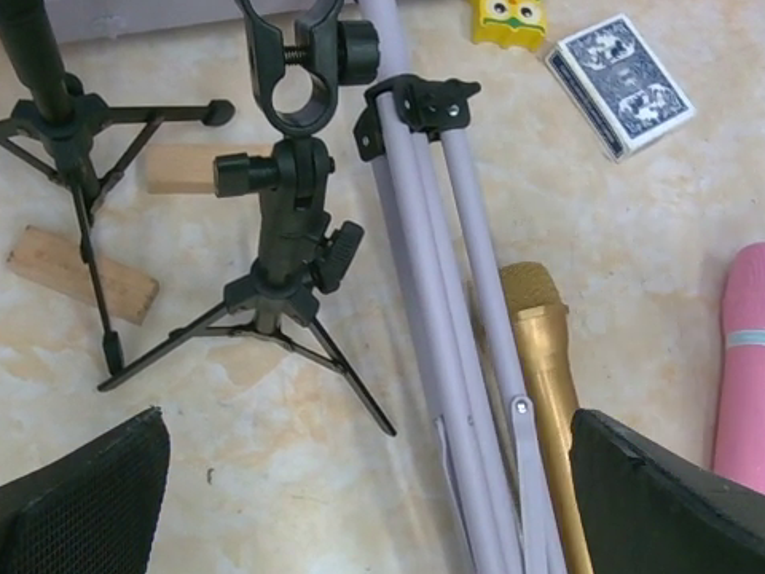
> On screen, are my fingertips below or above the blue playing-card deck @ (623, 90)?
Below.
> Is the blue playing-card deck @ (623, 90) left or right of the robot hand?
Right.
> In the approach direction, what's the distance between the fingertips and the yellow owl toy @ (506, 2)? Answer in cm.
39.0 centimeters.
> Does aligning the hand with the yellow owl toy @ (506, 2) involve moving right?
Yes.
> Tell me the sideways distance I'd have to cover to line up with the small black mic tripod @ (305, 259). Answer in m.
0.025 meters left.
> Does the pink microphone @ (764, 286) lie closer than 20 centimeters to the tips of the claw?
No.
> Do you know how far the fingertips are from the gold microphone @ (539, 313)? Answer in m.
0.240 meters.
